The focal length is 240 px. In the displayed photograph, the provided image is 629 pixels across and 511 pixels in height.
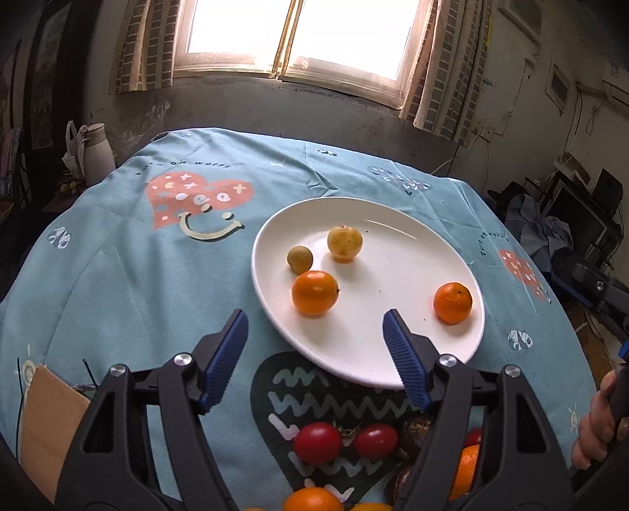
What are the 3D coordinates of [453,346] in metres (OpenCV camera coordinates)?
(0.133, 0.093, 0.191)

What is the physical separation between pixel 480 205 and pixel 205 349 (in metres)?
0.688

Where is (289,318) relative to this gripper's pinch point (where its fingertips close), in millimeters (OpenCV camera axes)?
(-20, 22, 64)

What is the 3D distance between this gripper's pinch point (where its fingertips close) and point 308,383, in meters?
0.073

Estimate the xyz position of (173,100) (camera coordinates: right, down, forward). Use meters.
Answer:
(-0.635, -0.672, 0.799)

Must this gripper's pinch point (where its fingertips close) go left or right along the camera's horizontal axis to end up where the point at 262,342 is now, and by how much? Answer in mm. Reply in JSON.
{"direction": "left", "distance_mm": 41}

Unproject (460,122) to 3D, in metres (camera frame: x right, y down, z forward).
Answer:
(0.614, -0.536, 0.774)

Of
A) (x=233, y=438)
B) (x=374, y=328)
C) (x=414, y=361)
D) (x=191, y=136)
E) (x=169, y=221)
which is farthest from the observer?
(x=191, y=136)

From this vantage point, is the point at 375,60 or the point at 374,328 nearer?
the point at 374,328

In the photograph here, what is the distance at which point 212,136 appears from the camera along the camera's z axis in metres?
0.486

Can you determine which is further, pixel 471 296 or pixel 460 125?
pixel 460 125

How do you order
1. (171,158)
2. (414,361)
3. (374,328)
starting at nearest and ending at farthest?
(414,361), (374,328), (171,158)

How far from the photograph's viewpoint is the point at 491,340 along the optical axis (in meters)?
0.215

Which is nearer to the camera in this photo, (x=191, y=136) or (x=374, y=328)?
(x=374, y=328)

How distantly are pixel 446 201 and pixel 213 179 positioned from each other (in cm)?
45.8

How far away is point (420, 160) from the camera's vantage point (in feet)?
3.437

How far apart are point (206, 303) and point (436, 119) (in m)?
0.967

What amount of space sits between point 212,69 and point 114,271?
994mm

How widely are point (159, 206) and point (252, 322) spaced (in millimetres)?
190

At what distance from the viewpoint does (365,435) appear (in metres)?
0.124

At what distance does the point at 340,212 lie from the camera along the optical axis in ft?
1.039

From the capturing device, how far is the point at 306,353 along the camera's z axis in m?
0.150

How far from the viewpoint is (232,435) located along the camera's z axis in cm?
11.8

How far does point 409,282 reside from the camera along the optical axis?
26.3 centimetres

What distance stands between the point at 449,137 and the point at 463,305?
3.021 ft

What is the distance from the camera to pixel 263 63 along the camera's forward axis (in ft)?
2.476

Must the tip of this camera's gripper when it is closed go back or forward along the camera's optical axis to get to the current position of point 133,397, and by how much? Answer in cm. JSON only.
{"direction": "back", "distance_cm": 7.6}
